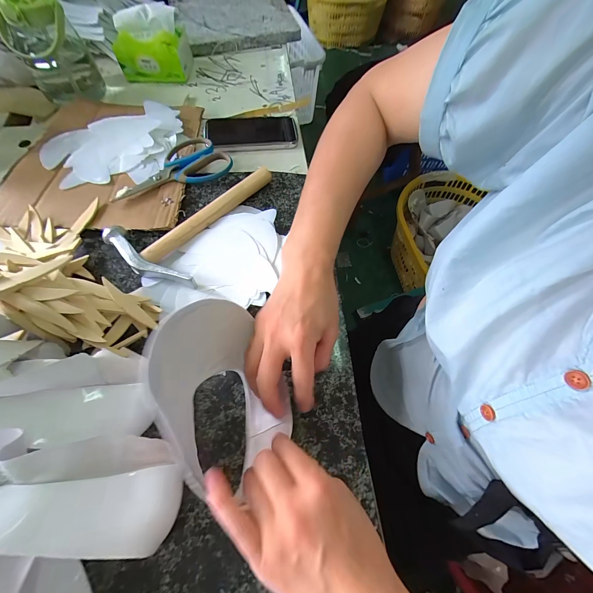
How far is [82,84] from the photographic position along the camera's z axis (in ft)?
1.883

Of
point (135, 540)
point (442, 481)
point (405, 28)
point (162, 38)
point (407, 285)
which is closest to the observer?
point (135, 540)

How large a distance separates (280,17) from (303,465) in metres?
0.965

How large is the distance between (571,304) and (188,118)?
62.4 centimetres

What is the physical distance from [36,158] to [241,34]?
558 mm

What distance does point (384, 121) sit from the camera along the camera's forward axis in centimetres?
28.8

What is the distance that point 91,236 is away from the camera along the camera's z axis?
39.6cm

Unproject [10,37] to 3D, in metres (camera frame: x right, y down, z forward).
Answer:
(-0.501, -0.453, 0.494)

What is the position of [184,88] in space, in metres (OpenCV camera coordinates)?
(-0.250, -0.466, 0.630)

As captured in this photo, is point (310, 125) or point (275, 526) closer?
point (275, 526)

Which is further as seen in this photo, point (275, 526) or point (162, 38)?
point (162, 38)

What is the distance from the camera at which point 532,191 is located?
169mm

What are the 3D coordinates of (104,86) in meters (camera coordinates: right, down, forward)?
(-0.416, -0.455, 0.609)

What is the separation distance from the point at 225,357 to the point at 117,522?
0.139 meters

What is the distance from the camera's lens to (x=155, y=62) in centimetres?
58.5

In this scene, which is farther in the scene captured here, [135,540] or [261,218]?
[261,218]

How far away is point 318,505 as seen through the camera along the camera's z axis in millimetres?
186

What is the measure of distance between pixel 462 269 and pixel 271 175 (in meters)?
0.323

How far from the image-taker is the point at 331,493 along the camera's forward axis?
19.3 cm

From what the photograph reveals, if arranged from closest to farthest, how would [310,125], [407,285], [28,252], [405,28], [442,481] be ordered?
[442,481], [28,252], [407,285], [310,125], [405,28]

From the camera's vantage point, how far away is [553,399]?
0.634 feet

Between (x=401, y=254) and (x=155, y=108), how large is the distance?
0.954 meters

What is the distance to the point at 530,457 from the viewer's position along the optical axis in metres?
0.198
